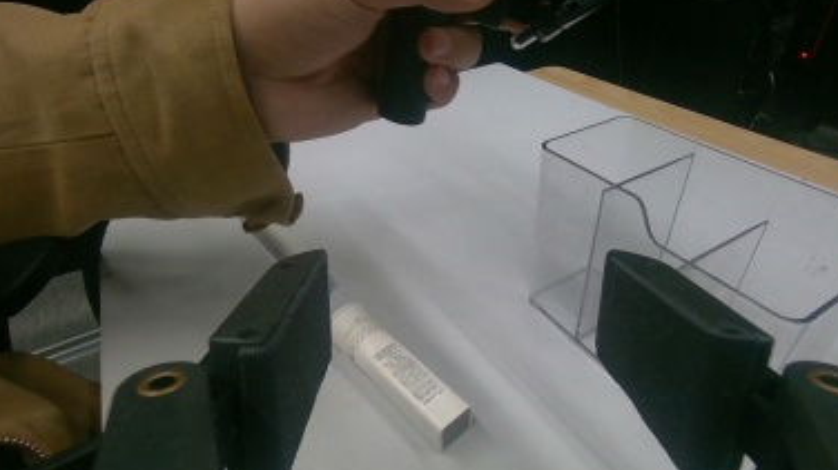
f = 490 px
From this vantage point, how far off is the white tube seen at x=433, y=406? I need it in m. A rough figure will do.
Looks like 0.21 m.
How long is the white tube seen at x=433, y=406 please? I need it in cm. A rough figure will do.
It's 9 cm long.
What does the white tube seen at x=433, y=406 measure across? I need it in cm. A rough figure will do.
About 2 cm across.
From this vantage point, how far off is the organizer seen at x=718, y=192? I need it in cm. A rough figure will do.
Depth: 22 cm.
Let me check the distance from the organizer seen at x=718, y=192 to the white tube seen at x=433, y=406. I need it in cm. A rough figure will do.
Roughly 16 cm in a straight line.
